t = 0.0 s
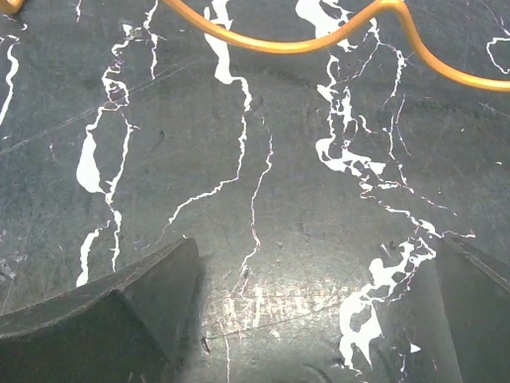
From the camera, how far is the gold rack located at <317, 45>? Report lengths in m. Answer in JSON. {"estimate_m": 0.187}
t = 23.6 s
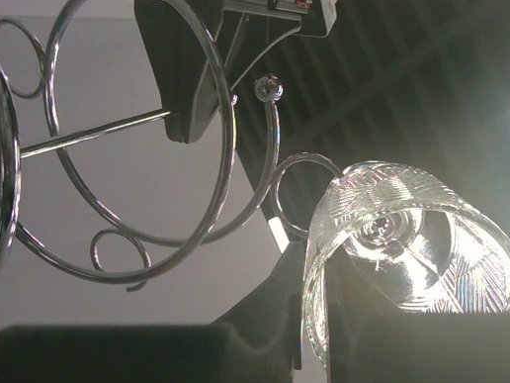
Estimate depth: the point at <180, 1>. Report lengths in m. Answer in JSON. {"estimate_m": 0.216}
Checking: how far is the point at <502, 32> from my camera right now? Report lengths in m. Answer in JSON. {"estimate_m": 1.495}
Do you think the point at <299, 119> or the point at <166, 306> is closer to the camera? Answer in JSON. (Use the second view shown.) {"estimate": "point at <166, 306>"}
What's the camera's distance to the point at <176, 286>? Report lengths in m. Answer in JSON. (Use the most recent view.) {"estimate_m": 0.764}
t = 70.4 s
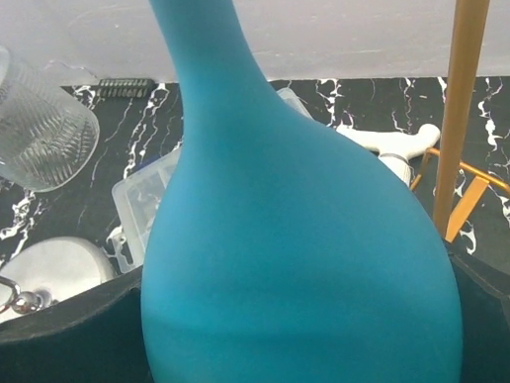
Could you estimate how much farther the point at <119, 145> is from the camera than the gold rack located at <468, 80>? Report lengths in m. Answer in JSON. {"estimate_m": 0.381}
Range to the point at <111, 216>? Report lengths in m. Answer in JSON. {"estimate_m": 0.479}
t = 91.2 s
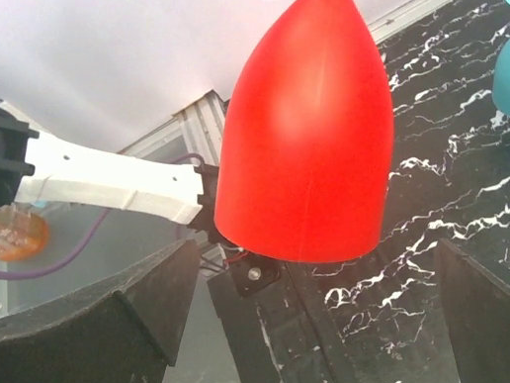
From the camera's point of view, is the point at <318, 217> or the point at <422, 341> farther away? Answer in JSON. {"estimate": "point at <422, 341>"}
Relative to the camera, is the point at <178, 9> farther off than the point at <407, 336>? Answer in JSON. {"estimate": true}
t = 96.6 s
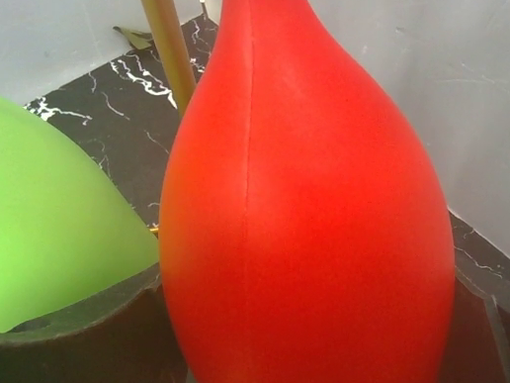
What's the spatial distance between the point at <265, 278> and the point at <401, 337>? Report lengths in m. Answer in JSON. {"estimate_m": 0.029}
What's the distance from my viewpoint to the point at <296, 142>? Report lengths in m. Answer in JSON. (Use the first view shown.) {"estimate_m": 0.187}
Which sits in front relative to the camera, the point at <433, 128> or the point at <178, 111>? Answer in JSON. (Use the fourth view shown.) {"estimate": "point at <433, 128>"}
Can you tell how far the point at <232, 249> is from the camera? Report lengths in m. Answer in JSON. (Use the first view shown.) {"estimate_m": 0.171}
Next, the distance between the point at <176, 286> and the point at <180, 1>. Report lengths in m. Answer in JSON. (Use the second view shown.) {"estimate_m": 0.612}
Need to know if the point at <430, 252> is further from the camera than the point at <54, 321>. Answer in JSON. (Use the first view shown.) {"estimate": true}
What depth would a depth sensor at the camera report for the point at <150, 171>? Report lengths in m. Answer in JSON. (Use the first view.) {"estimate_m": 0.185}
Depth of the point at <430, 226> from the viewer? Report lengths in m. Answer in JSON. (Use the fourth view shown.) {"estimate_m": 0.559}
